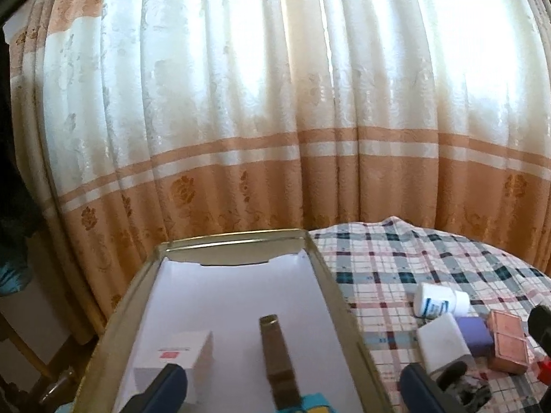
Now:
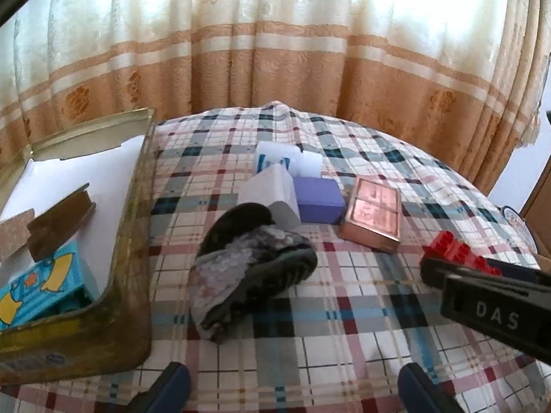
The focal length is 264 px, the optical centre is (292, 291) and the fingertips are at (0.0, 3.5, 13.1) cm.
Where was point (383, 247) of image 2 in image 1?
[516, 371]
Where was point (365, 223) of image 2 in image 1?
[508, 356]
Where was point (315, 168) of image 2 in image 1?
[464, 307]
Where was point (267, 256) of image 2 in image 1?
[467, 398]
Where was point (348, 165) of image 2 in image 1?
[474, 291]
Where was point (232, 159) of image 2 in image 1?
[386, 290]
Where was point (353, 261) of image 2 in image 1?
[500, 386]
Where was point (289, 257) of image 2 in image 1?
[479, 398]
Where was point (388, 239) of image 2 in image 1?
[521, 366]
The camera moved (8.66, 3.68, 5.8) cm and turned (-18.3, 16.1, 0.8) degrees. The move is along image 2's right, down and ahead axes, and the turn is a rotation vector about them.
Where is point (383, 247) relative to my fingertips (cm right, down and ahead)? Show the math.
Match in image 1: (516, 371)
Lens distortion: too large to triangulate
Estimated depth ≈ 17.2 cm
Right of the camera ≈ 6.2 cm
Down from the camera ≈ -3.0 cm
Offset = (right, down, depth) - fingertips = (6.2, -3.0, 17.2) - (0.0, 3.5, 13.1) = (6.2, -6.5, 4.1) cm
If I closed now, would that point be between the fingertips? no
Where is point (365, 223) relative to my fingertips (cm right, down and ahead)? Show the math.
Match in image 1: (508, 356)
Lens distortion: too large to triangulate
Estimated depth ≈ 16.8 cm
Right of the camera ≈ 4.9 cm
Down from the camera ≈ -4.5 cm
Offset = (right, down, depth) - fingertips = (4.9, -4.5, 16.8) - (0.0, 3.5, 13.1) = (4.9, -8.0, 3.7) cm
If I closed now, would that point be between the fingertips? no
